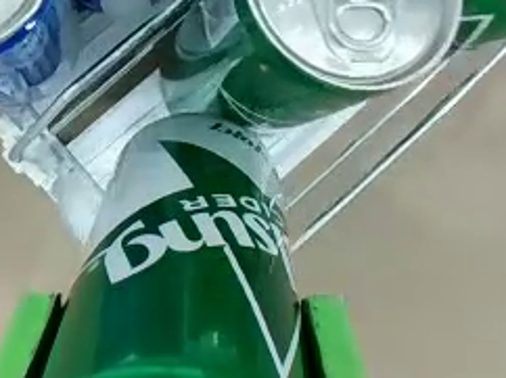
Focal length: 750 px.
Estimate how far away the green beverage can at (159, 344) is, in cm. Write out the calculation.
Physical size ≈ 4.1 cm
Edge pixels: (54, 340), (303, 350)
Size in pixels = √((303 − 54)² + (350 − 340)²) = 249 px
Depth = focal length × physical size ÷ size in pixels = 750 × 4.1 ÷ 249 = 12.3 cm
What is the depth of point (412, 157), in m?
0.30
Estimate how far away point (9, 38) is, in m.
0.16
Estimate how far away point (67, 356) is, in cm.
11.1
